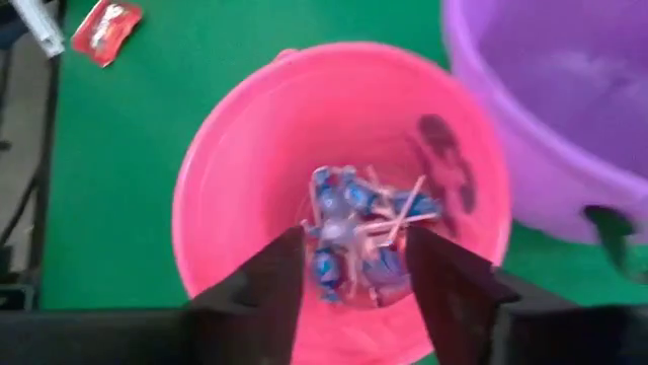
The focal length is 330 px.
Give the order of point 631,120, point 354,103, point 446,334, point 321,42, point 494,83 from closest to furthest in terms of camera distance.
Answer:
1. point 446,334
2. point 494,83
3. point 354,103
4. point 631,120
5. point 321,42

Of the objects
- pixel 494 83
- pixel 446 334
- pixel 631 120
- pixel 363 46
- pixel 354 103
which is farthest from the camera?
pixel 631 120

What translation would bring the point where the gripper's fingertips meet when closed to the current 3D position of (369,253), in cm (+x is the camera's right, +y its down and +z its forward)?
(1.7, 2.8, 11.1)

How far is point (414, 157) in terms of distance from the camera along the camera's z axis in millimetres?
212

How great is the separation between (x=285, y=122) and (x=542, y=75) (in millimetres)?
191

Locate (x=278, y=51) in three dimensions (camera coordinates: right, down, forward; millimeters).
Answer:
(-48, -131, 321)

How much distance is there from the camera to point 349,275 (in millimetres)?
224

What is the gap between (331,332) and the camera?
0.17 meters

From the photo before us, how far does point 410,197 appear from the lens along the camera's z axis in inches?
8.85

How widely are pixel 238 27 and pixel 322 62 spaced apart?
0.743ft

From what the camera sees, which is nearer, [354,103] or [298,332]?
[298,332]

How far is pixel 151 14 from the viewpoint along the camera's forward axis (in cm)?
38.9

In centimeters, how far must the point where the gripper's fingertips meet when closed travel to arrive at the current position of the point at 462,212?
8.1

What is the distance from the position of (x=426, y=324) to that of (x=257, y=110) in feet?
0.45

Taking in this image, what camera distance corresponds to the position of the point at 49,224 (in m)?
0.33

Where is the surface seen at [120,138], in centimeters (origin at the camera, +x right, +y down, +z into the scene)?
(-21.5, -4.8, 33.9)

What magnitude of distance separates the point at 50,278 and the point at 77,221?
0.182 ft

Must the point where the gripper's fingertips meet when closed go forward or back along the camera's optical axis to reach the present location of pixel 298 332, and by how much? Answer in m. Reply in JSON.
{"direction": "forward", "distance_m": 0.051}

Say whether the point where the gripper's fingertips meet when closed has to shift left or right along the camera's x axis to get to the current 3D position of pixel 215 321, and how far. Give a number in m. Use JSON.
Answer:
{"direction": "left", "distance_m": 0.025}

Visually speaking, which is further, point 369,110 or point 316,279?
point 316,279

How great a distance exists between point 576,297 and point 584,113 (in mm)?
125

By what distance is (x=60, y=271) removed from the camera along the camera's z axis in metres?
0.30

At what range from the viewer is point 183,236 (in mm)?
150

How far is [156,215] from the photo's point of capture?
11.70 inches

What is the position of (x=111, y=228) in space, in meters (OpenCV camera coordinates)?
(-0.203, 0.041, 0.305)

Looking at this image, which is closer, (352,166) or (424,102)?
(424,102)

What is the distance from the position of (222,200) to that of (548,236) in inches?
8.13
